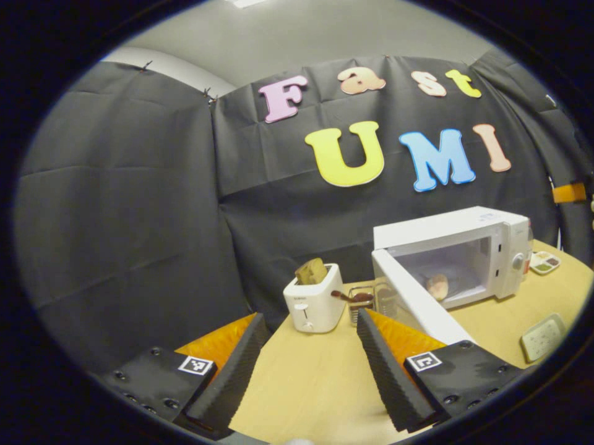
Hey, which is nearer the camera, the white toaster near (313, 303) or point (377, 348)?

Point (377, 348)

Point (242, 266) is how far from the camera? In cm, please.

94.8 centimetres

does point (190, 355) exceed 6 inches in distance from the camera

No

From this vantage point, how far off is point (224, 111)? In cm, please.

96.5 centimetres

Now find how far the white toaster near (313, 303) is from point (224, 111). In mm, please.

1216 millimetres

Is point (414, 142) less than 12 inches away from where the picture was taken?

No

